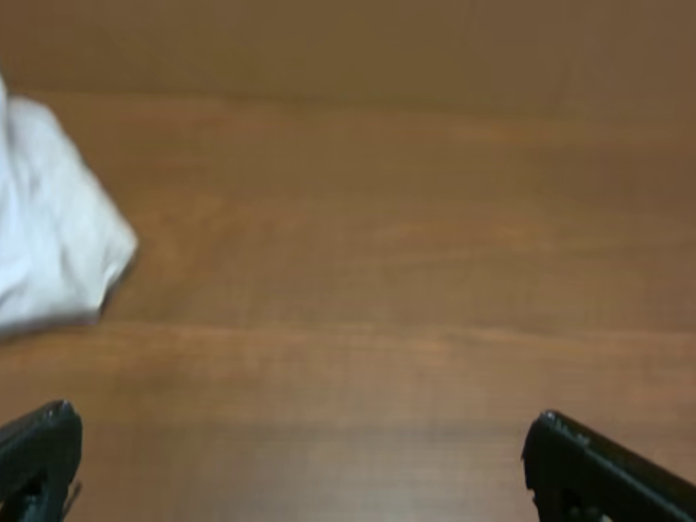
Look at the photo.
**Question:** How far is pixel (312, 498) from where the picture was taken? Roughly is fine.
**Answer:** about 236mm

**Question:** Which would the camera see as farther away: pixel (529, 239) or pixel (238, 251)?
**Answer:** pixel (529, 239)

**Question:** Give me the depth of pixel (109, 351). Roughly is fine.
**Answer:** about 282mm

